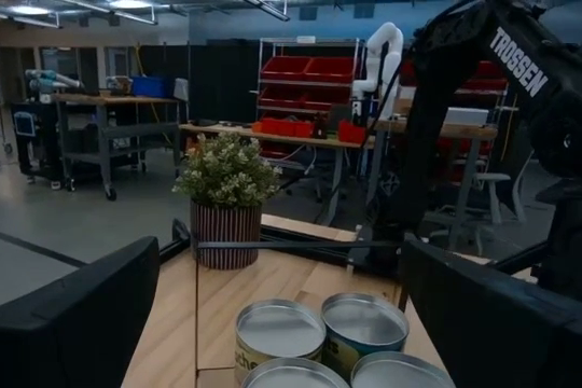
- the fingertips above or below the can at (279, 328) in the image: above
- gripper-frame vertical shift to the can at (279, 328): down by 0.128 m
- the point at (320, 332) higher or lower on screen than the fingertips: lower
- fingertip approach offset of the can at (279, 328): 0.118 m
